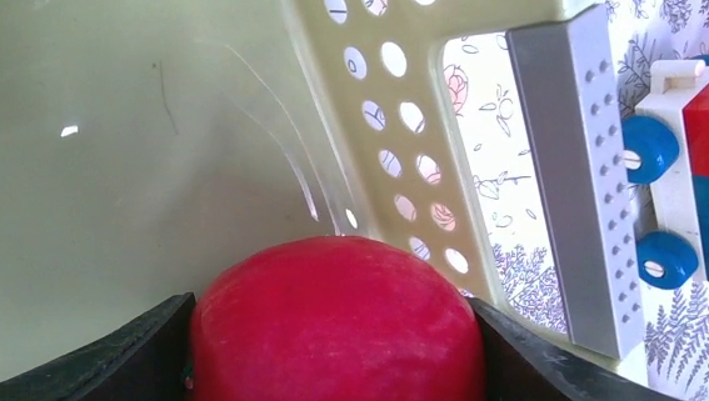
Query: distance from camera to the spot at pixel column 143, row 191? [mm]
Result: 140 mm
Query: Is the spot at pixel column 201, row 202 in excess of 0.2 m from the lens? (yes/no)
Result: no
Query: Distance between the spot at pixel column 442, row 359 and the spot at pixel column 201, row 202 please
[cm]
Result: 8.1 cm
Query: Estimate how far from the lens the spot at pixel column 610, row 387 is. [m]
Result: 0.084 m
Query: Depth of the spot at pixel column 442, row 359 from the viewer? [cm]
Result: 10.3 cm
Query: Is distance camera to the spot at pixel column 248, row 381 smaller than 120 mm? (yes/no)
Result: yes
